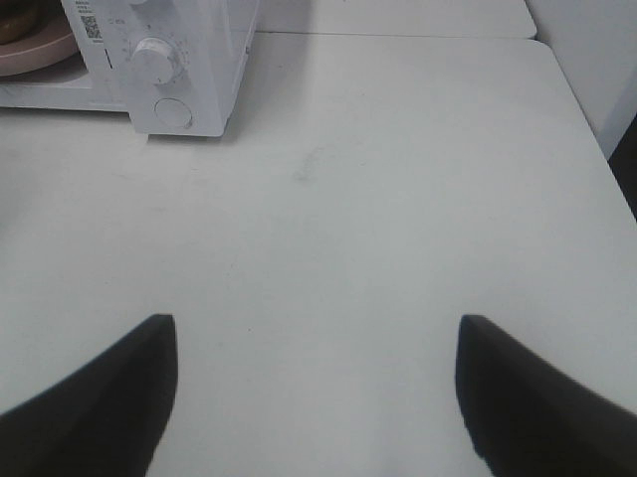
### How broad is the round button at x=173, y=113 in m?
About 0.037 m across.

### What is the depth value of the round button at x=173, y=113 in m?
Depth: 0.501 m.

